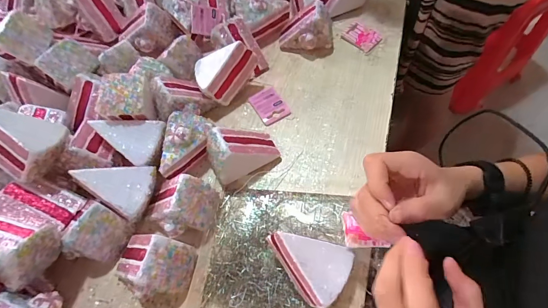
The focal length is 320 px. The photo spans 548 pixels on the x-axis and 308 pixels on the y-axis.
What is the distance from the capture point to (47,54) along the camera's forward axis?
1.479ft

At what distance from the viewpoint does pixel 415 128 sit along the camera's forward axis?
2.867 ft

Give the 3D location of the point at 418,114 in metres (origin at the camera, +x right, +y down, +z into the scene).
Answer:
(0.396, -0.108, 0.830)

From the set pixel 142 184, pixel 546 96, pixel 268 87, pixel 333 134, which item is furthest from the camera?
pixel 546 96

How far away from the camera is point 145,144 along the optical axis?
1.345 feet

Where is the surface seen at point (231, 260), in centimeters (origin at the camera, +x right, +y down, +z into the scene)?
(-4.8, 12.6, 37.6)

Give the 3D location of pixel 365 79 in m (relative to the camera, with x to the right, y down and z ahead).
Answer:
(0.148, -0.119, 0.495)

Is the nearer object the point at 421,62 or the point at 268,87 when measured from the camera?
the point at 268,87

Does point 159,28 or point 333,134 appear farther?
point 159,28

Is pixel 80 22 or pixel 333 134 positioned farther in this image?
pixel 80 22

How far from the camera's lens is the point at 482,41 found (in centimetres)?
58.4

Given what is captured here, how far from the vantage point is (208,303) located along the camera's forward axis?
1.184 ft

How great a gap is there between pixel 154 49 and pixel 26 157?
0.263m

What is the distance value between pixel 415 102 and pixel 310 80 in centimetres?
43.1

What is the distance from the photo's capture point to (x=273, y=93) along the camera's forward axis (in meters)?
0.496

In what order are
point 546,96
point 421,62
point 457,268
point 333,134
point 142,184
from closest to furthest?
point 457,268 → point 142,184 → point 333,134 → point 421,62 → point 546,96

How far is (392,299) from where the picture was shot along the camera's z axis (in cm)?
20.4

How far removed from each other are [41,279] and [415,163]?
424 mm

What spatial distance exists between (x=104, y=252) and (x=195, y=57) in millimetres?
299

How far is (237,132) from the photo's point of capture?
41.7 centimetres

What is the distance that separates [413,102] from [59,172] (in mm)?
757

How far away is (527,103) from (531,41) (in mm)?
278

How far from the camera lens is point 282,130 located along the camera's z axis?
0.461m
